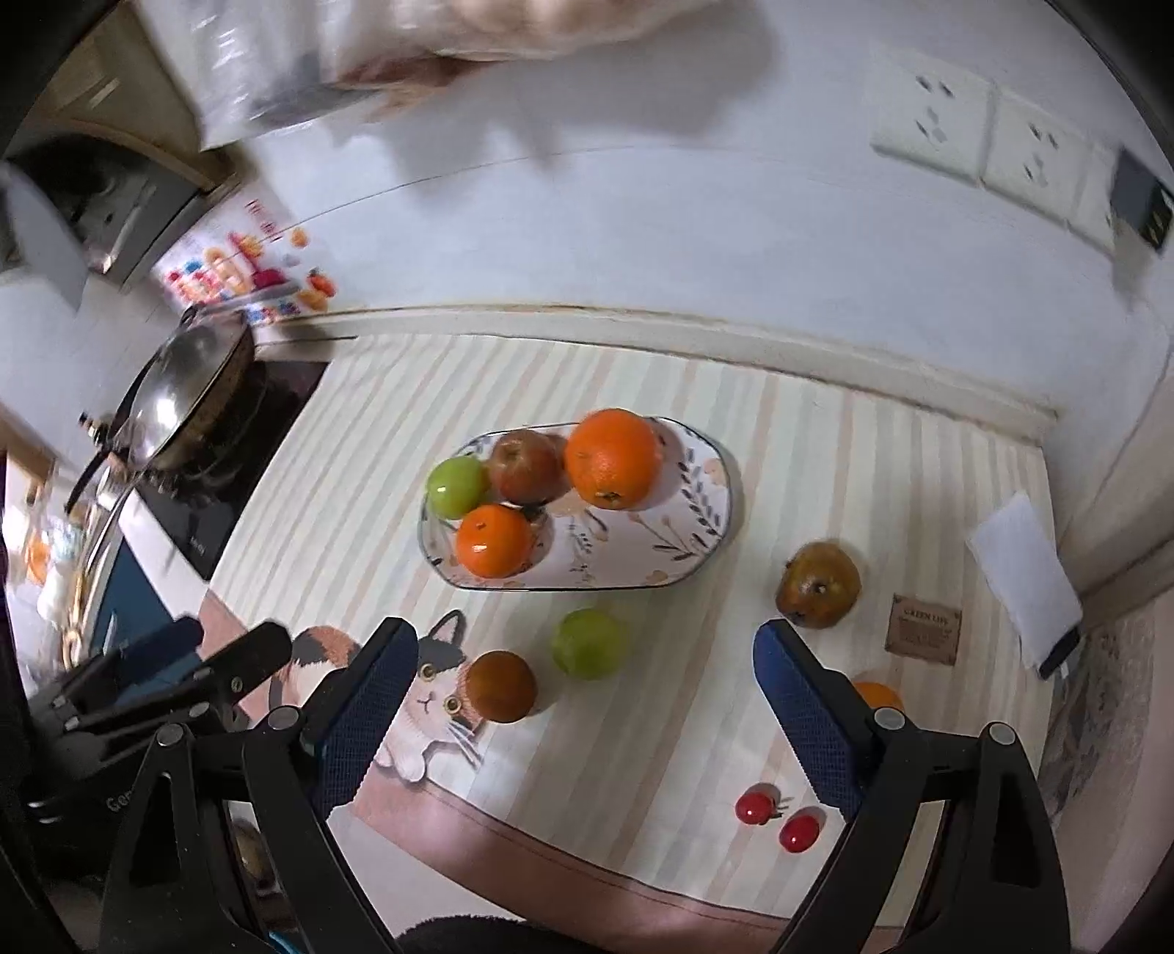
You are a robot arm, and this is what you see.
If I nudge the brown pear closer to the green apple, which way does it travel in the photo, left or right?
left
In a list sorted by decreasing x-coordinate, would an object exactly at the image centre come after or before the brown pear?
after
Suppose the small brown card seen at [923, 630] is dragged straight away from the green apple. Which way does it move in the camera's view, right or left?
right
